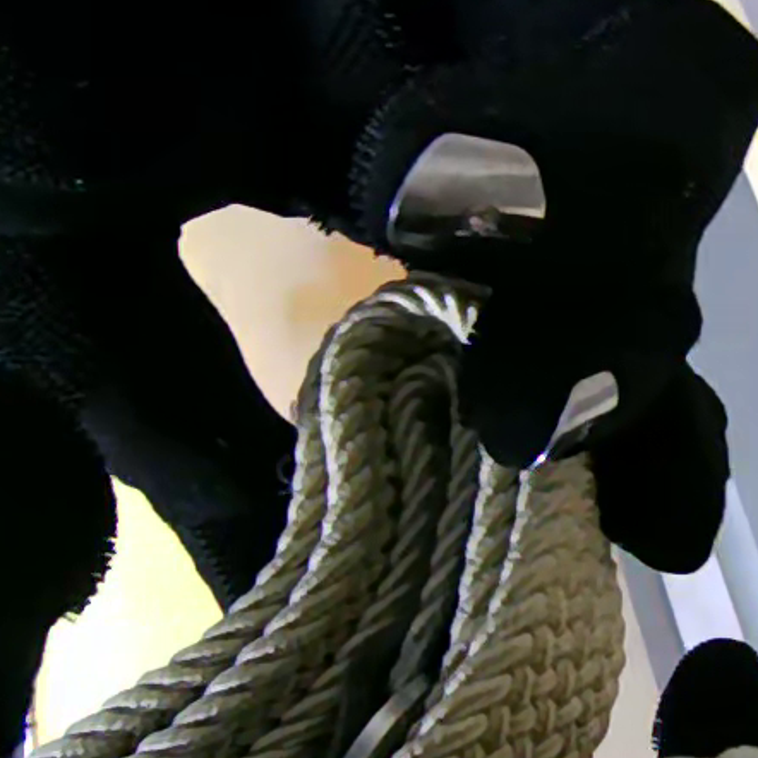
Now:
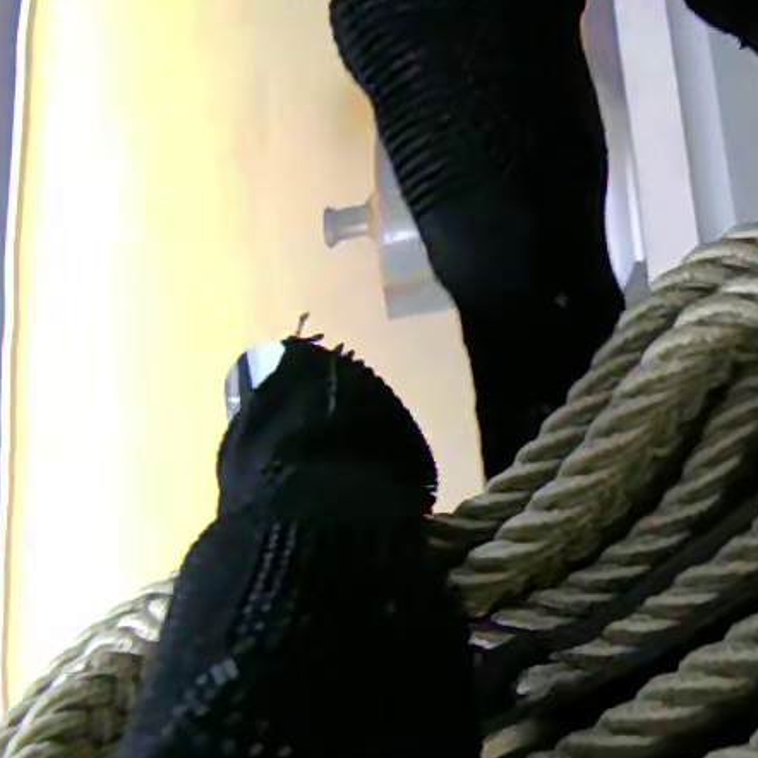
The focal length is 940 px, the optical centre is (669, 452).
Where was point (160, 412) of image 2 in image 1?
[163, 635]
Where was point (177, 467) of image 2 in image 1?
hidden
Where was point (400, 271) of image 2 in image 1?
hidden
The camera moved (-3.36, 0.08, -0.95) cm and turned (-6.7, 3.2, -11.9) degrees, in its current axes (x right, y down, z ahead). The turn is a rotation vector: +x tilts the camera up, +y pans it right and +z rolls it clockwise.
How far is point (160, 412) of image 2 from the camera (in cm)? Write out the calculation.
Same point in image 1: (163, 635)
Lens distortion: small
With the camera's turn undone = (163, 635) rotated by (6.7, -3.2, 11.9) degrees = (82, 412)
Parallax in x = 82 − 160 = -78 px
Pixels from centre = 82 − 669 = -587 px
Depth = (focal length × move right − pixels from centre × move ahead) ÷ parallax = (940 × (-3.36) − (-587) × (-0.95)) ÷ (-78) = (-3158.4 − 557.65) ÷ (-78) = -3716.05 ÷ (-78) = 47.6 cm
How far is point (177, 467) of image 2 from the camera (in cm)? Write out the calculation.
Same point in image 1: hidden, so can't triangulate
Depth ≈ 47.6 cm
